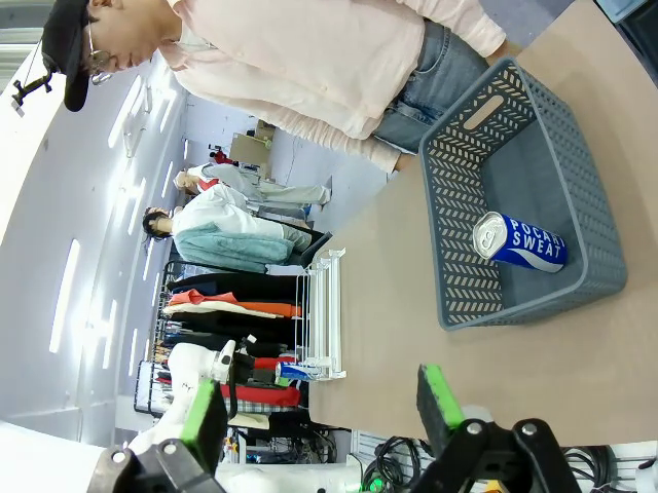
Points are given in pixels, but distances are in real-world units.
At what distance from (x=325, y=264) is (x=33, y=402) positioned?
2.71m

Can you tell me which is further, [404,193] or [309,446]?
[309,446]

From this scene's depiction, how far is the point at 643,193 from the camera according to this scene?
0.31 m

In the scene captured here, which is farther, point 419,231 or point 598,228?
point 419,231

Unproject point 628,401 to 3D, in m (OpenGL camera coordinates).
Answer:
(0.329, -0.162, -0.290)

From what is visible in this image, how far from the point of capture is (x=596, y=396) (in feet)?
1.09

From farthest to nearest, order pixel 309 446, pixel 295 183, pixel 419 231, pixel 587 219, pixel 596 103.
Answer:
pixel 295 183
pixel 309 446
pixel 419 231
pixel 596 103
pixel 587 219

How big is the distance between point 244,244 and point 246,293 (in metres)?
0.25

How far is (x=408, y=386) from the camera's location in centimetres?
70.7

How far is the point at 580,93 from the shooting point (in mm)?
400

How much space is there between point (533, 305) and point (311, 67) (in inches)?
21.84

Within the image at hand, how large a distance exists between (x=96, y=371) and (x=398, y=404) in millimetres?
3715

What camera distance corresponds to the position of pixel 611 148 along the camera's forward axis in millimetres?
356

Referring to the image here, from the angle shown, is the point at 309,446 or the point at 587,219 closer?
the point at 587,219

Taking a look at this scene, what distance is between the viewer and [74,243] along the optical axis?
272.9 cm

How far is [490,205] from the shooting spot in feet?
1.85

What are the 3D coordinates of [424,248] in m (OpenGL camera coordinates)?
(0.191, 0.012, -0.736)

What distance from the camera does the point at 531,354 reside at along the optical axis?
44.5 centimetres

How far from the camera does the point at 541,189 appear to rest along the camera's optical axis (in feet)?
1.54

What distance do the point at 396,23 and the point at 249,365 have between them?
903 millimetres

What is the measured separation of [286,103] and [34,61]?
2.22 metres

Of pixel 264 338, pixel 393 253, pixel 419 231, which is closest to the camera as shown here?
pixel 419 231

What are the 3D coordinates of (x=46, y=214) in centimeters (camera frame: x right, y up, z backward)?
(-216.4, 30.4, -225.7)
